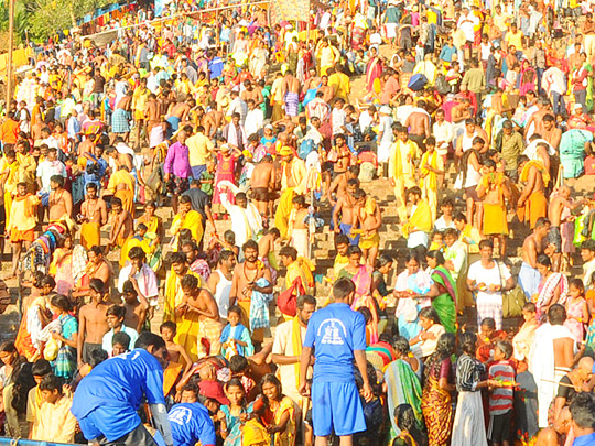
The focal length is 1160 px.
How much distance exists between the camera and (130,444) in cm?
889

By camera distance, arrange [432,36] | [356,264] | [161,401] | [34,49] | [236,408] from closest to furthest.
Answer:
1. [161,401]
2. [236,408]
3. [356,264]
4. [432,36]
5. [34,49]

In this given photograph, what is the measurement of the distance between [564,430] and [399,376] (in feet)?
5.53

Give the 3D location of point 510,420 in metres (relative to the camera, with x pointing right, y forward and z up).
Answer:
(2.07, 11.24, -1.92)

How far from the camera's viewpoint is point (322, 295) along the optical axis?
14090 millimetres

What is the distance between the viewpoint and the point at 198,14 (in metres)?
32.5

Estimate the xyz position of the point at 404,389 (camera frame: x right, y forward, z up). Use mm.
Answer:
(999, 10817, -1545)

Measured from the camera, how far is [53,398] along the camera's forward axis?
37.5ft

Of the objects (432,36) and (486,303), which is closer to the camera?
(486,303)

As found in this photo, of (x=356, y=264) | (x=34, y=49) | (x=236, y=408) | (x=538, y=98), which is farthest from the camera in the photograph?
(x=34, y=49)

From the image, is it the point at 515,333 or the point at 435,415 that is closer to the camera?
the point at 435,415

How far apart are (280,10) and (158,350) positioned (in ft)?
87.7

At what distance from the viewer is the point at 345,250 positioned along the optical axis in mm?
12468

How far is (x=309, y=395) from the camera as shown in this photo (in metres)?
11.5

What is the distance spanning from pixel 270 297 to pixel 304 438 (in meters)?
1.76

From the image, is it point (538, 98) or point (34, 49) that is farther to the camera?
point (34, 49)

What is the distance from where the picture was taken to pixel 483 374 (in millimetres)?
10621

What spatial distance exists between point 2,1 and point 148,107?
2963cm

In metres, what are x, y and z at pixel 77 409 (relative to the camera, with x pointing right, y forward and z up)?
(-1.60, 8.82, -1.36)

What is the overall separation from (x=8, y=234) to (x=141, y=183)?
6.55ft

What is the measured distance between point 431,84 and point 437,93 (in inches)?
23.2

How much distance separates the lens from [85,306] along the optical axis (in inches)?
489

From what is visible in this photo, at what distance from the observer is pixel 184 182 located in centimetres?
1779
